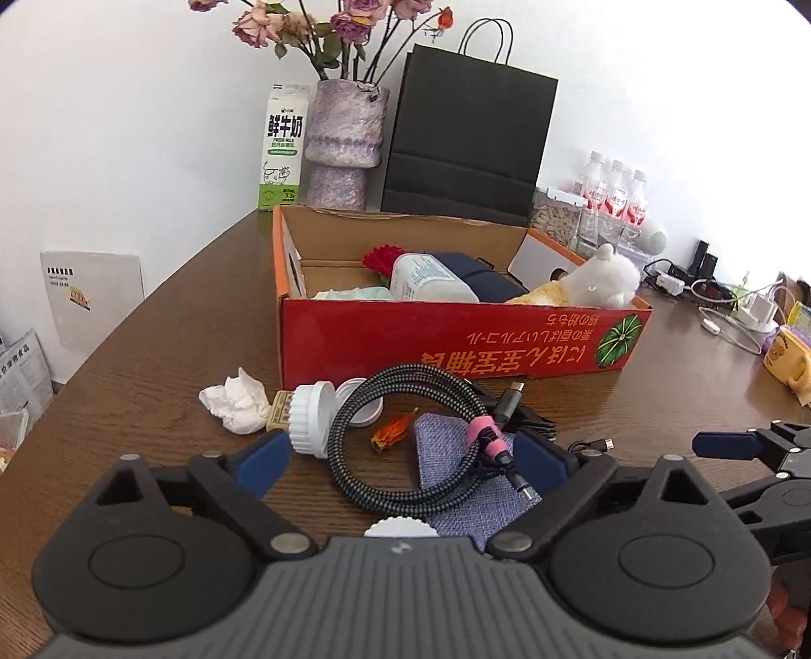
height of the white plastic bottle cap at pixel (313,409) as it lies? 41 mm.
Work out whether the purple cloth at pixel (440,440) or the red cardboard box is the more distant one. The red cardboard box.
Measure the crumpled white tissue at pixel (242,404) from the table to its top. 23 mm.
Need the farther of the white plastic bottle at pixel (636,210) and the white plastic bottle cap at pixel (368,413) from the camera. The white plastic bottle.
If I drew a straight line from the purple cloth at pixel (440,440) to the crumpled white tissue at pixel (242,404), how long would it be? 113 mm.
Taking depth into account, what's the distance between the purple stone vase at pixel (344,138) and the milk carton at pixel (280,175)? 134 mm.
